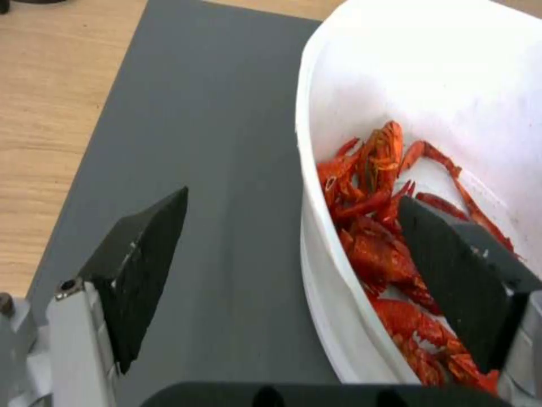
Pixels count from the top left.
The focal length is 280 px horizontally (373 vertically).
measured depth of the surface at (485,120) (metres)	0.22
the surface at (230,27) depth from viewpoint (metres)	0.31
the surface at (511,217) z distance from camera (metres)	0.22
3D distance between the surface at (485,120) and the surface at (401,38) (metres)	0.09
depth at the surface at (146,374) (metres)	0.15
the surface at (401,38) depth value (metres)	0.20
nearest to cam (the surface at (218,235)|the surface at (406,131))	surface at (218,235)
